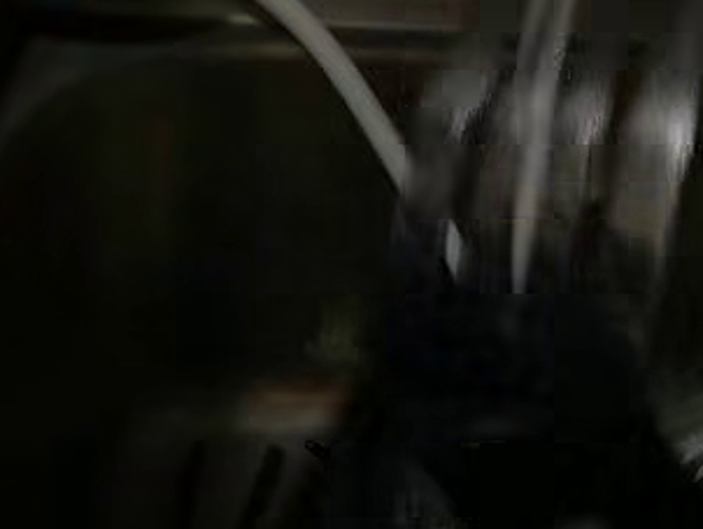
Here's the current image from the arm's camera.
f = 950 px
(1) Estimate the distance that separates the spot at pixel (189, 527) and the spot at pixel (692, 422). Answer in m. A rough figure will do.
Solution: Around 0.20 m.
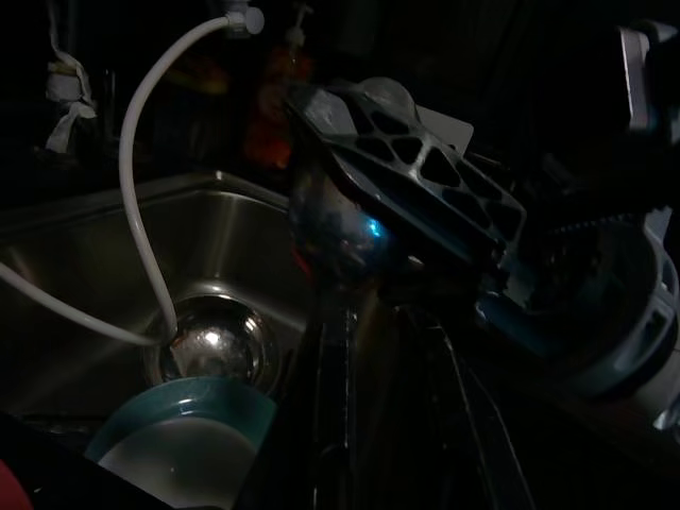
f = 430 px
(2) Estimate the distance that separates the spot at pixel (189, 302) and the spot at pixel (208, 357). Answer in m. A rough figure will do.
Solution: Around 0.07 m.
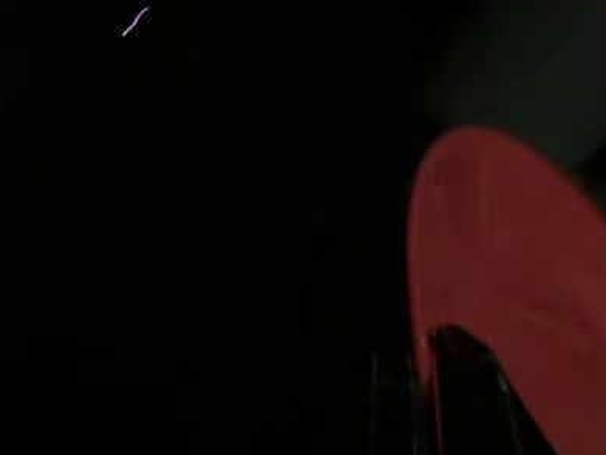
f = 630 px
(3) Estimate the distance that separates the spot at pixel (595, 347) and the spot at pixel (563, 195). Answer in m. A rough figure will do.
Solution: Around 0.05 m.
